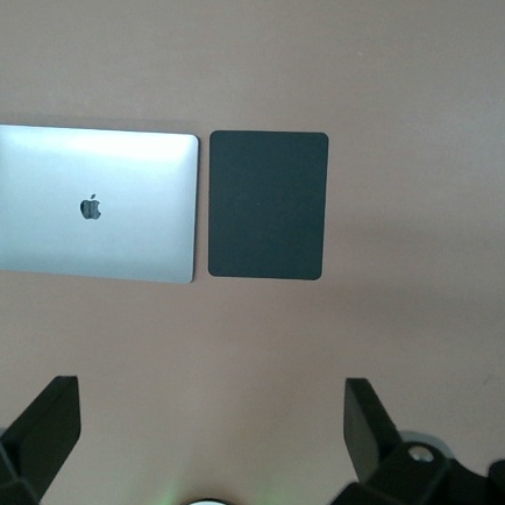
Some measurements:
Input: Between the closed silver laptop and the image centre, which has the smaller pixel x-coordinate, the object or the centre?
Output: the object
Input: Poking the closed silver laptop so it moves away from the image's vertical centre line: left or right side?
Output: right
